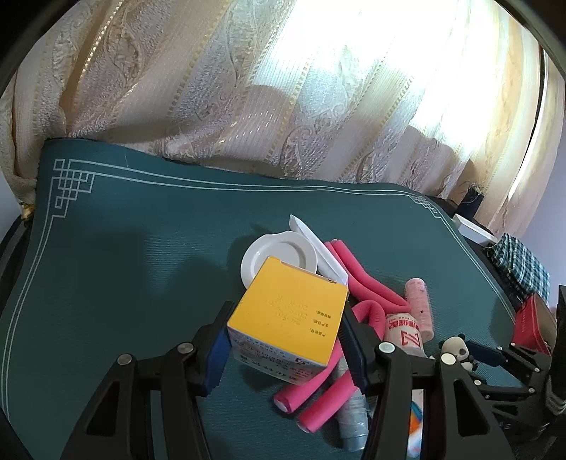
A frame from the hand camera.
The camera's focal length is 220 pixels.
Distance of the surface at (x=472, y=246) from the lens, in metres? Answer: About 0.361 m from the camera.
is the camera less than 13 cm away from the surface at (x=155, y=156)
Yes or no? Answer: No
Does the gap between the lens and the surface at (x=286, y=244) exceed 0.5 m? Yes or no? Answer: No
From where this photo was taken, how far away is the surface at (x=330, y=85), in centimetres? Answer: The surface at (x=330, y=85) sits about 22.8 cm away.
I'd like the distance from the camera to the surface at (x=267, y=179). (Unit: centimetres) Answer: The depth is 35.0 cm.
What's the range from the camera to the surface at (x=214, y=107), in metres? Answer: Approximately 0.228 m.
